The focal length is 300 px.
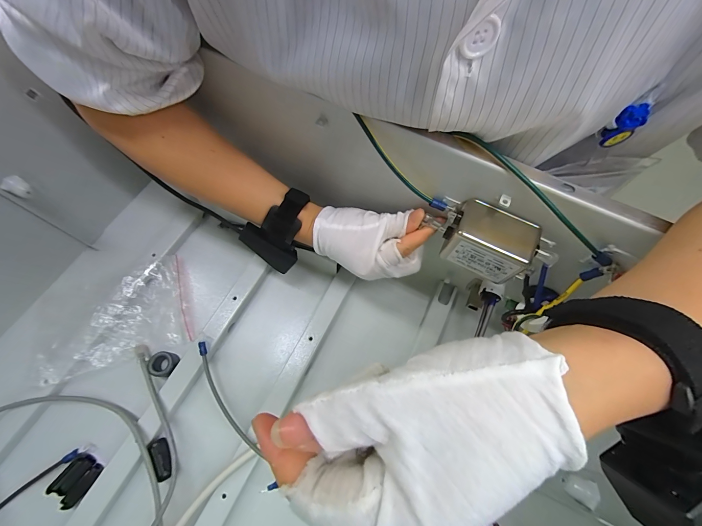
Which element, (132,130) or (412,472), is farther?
(132,130)

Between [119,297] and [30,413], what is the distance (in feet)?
0.476

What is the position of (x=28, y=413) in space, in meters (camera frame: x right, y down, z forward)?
(-0.354, 0.166, 0.333)

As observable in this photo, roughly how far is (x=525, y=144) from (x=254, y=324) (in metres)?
0.346

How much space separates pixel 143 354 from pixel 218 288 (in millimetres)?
112

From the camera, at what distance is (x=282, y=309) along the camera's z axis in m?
0.398

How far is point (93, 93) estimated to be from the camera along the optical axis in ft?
0.745

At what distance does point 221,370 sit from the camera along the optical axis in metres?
0.367

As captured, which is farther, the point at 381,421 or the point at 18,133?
the point at 18,133

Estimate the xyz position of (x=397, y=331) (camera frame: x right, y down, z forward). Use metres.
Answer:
(0.061, 0.089, 0.396)

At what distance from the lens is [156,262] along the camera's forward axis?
15.89 inches

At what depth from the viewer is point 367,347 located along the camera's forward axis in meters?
0.388

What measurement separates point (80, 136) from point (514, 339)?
47.0 cm

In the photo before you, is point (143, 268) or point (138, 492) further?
point (143, 268)

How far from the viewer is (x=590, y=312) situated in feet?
0.459

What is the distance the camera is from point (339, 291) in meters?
0.394

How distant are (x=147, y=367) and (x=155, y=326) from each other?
55 mm

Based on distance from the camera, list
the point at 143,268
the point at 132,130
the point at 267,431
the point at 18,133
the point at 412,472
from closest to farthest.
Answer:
the point at 412,472 < the point at 267,431 < the point at 132,130 < the point at 18,133 < the point at 143,268

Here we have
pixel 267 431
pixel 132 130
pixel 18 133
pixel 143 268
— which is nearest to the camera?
pixel 267 431

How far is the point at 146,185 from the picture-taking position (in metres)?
0.467

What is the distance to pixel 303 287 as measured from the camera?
407mm

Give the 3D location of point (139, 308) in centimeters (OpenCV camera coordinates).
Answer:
(-26.9, 5.8, 38.5)

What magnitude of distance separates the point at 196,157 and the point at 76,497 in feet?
1.194
